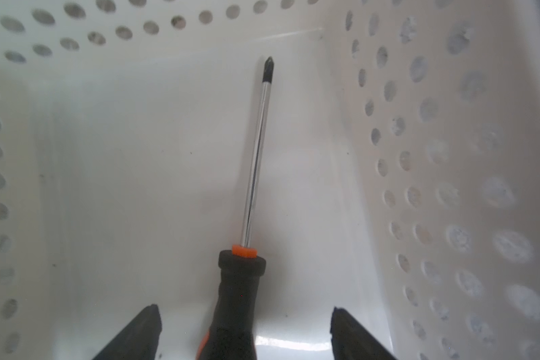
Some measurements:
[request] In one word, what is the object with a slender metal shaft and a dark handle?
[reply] Screwdriver
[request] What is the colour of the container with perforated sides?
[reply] The container is white.
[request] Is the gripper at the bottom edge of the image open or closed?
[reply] It is open.
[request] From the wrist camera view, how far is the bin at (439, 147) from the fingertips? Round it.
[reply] ~9 centimeters
